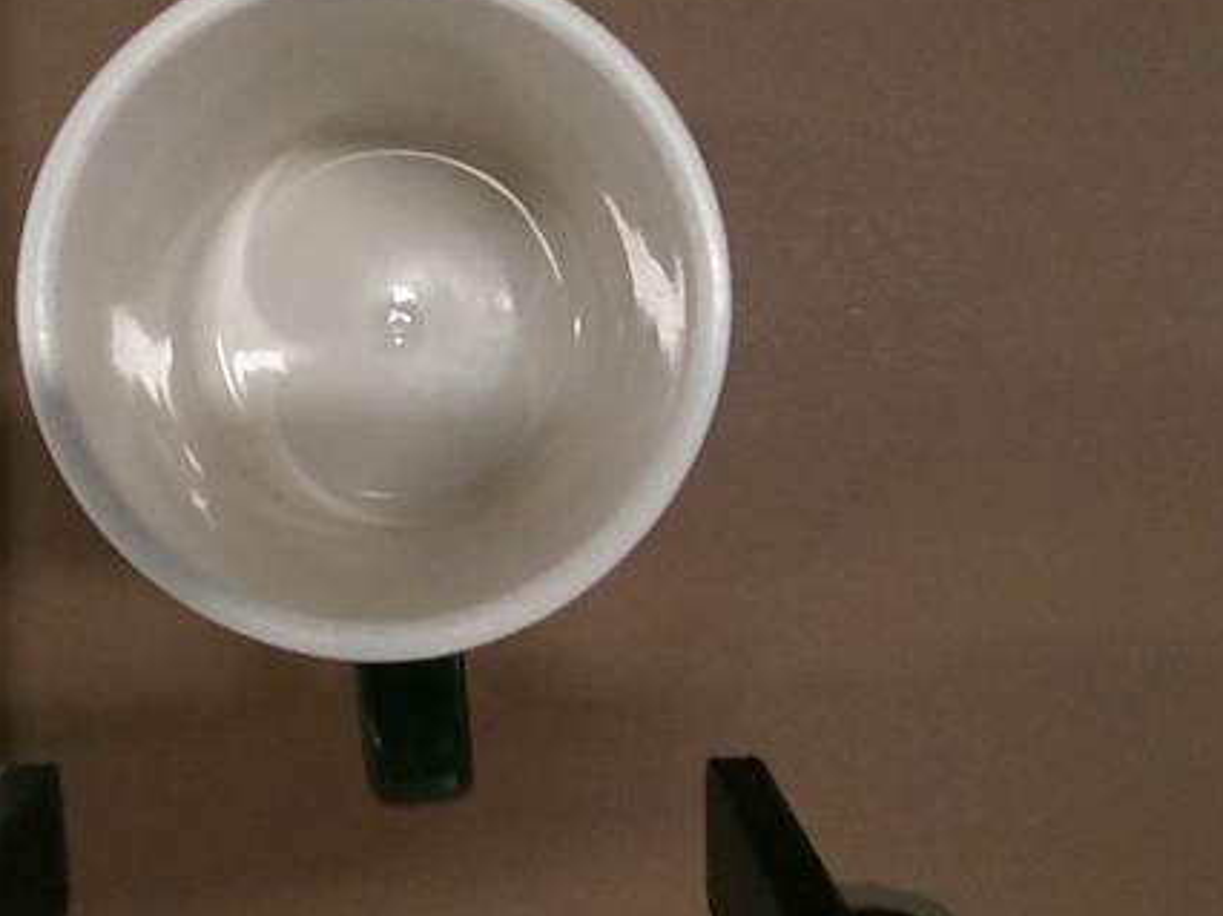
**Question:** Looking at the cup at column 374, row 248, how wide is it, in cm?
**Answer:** 10.1 centimetres.

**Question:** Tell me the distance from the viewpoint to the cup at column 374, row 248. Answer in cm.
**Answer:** 22.8 centimetres.

